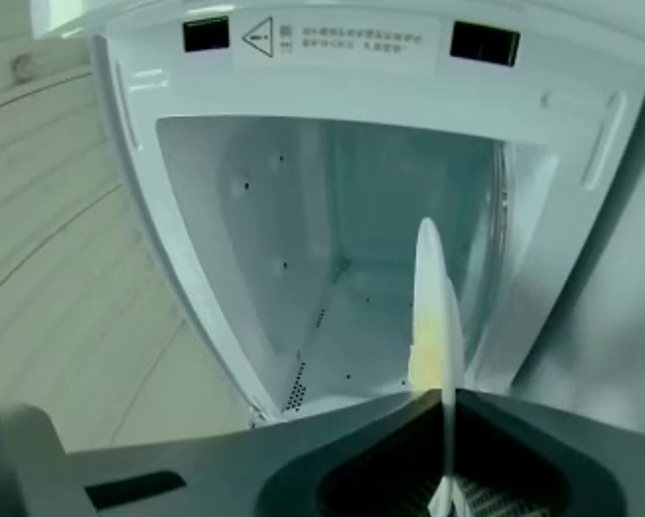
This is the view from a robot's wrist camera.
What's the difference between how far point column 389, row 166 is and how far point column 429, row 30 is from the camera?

0.29m

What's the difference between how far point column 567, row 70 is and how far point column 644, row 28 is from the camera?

0.03m

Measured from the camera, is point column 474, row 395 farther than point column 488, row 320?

no

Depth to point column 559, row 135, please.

0.08m

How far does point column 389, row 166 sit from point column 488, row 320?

0.26m

